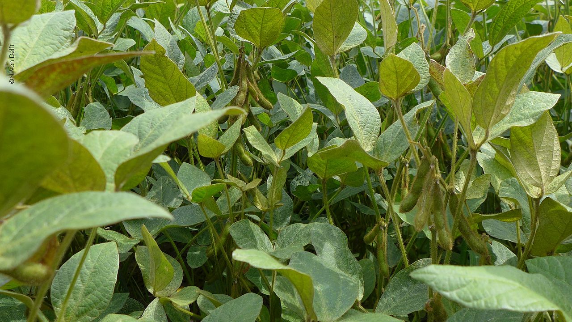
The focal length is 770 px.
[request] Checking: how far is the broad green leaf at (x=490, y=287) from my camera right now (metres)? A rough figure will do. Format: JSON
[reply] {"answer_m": 0.43}
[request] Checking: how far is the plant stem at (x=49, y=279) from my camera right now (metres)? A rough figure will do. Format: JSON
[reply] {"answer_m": 0.42}
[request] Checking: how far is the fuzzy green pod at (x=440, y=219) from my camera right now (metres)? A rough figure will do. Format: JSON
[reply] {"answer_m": 0.56}
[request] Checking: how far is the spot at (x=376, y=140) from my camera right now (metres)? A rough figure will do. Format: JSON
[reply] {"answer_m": 0.65}
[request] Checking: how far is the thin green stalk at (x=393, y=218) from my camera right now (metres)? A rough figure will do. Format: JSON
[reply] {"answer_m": 0.63}
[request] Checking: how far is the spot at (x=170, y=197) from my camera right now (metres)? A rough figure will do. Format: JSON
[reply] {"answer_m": 0.75}
